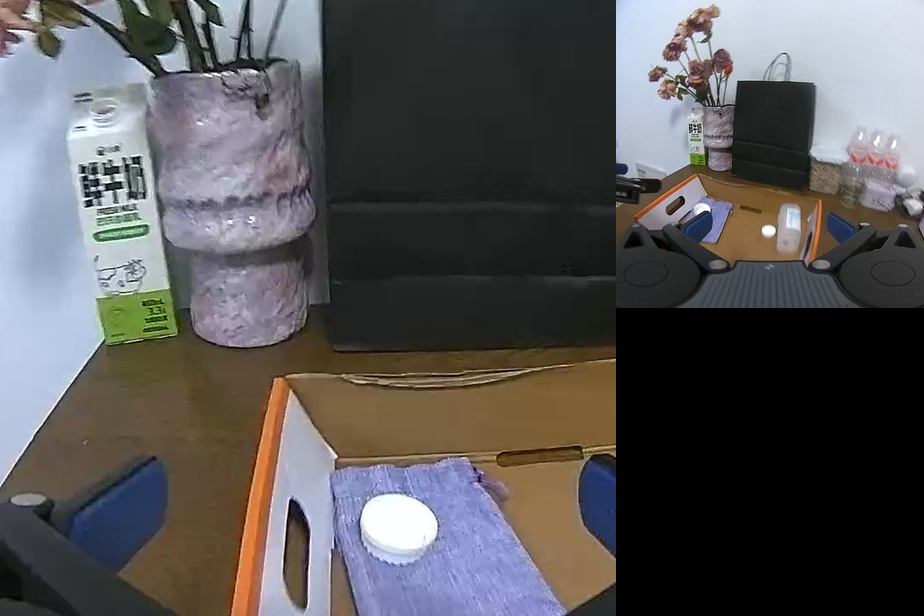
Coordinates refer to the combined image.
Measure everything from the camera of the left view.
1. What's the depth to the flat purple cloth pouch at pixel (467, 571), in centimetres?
32.0 centimetres
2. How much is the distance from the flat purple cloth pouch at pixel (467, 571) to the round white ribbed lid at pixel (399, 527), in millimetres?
44 millimetres
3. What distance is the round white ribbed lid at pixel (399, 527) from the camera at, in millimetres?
334 millimetres
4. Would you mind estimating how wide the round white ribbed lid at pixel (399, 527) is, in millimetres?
43 millimetres
